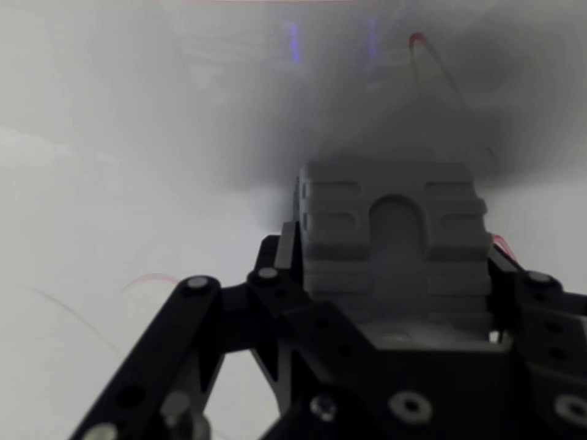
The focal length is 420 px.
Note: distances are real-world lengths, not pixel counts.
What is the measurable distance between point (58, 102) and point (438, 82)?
0.530 ft

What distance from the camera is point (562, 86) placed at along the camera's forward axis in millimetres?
183

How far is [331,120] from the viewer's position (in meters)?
0.185

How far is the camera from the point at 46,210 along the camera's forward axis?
192 millimetres

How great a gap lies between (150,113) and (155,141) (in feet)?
0.040

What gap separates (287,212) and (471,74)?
0.099 m

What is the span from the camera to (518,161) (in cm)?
19.5

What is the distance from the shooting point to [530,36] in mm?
176

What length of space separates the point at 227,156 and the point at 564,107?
0.150 metres

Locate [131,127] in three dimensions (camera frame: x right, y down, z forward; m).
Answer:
(-0.070, -0.040, 0.179)

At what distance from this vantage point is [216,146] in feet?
0.607

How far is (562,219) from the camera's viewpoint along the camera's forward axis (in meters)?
0.200

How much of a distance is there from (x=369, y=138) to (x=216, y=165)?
0.070 m

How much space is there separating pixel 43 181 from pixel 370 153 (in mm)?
149

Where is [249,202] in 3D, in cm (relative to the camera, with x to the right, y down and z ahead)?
(-2.1, -0.8, 19.6)

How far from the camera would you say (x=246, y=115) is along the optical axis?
0.181 m

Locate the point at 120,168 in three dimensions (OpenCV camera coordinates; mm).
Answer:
(-78, -23, 186)

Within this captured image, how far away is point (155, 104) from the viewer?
17.6cm
